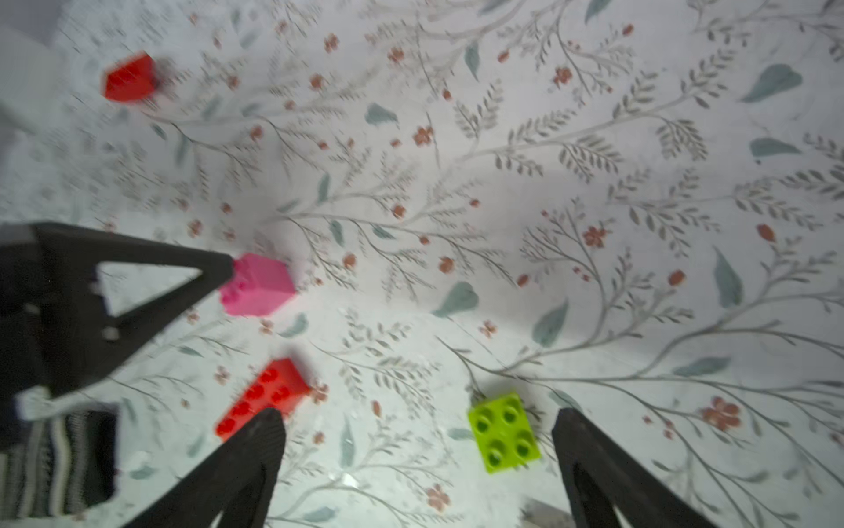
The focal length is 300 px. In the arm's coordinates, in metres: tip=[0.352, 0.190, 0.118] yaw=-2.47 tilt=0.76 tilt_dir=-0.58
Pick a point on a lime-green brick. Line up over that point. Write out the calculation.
Lime-green brick: at (502, 431)
Going straight down, the gripper lands at: (466, 382)
Gap right in the image ~ 0.022 m
Gap up in the image ~ -0.020 m
Image right, in the arm's axes = (cos(yaw), sin(yaw)) = (cos(-2.47), sin(-2.47)) = (-0.783, -0.622)
Image up, in the arm's axes = (-sin(yaw), cos(yaw)) = (0.622, -0.783)
Move = gap right * image right + gap up * image up = 0.022 * (-0.783, -0.622) + (-0.020) * (0.622, -0.783) = (-0.030, 0.002) m
Goal = tip + move = (0.352, 0.190) + (-0.030, 0.002) = (0.322, 0.192) m
Length of the move = sqrt((-0.030)**2 + 0.002**2) = 0.030 m
Lined up to begin with (within 0.02 m)? 0.030 >= 0.02, so no
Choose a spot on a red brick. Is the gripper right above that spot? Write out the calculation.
Red brick: at (263, 397)
Going straight down, the gripper lands at: (466, 382)
Gap right in the image ~ -0.145 m
Gap up in the image ~ -0.014 m
Image right, in the arm's axes = (cos(yaw), sin(yaw)) = (cos(-2.47), sin(-2.47)) = (-0.783, -0.622)
Image up, in the arm's axes = (-sin(yaw), cos(yaw)) = (0.622, -0.783)
Move = gap right * image right + gap up * image up = -0.145 * (-0.783, -0.622) + (-0.014) * (0.622, -0.783) = (0.105, 0.101) m
Goal = tip + move = (0.352, 0.190) + (0.105, 0.101) = (0.457, 0.291) m
Length of the move = sqrt(0.105**2 + 0.101**2) = 0.146 m
Lined up (within 0.02 m)? 0.146 >= 0.02, so no
